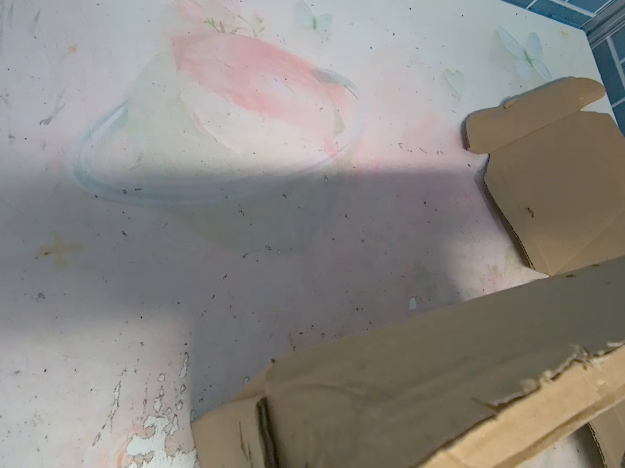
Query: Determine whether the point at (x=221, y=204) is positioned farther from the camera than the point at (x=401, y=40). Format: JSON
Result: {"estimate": false}
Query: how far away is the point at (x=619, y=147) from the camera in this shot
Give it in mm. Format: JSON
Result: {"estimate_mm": 618}
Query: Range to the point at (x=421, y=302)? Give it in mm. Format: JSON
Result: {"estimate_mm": 352}
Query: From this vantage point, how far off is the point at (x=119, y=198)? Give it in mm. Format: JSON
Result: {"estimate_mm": 261}
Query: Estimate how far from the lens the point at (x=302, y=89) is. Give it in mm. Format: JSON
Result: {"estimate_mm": 370}
